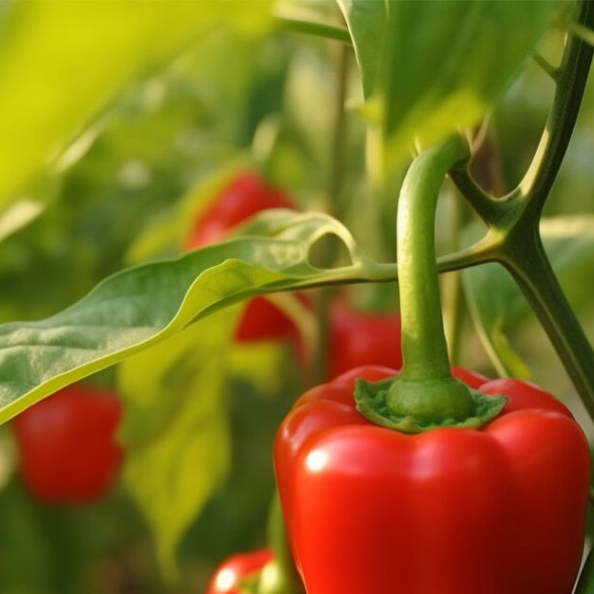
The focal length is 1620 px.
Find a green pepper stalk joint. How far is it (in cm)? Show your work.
Pixel: (424, 319)
Opposite edges: (422, 429), (424, 151)
Size in pixels = √((424 − 422)² + (429 − 151)²) = 278 px
True size ≈ 7.2 cm
Distance from the camera = focal length × true size ÷ size in pixels = 1620 × 7.2 ÷ 278 = 42.0 cm
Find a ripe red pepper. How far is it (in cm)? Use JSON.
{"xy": [431, 536], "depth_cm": 39.6}
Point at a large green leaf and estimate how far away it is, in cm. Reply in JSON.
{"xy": [68, 360], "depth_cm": 40.9}
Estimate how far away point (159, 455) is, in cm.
61.0
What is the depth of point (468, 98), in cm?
34.0
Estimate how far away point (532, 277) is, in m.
0.431
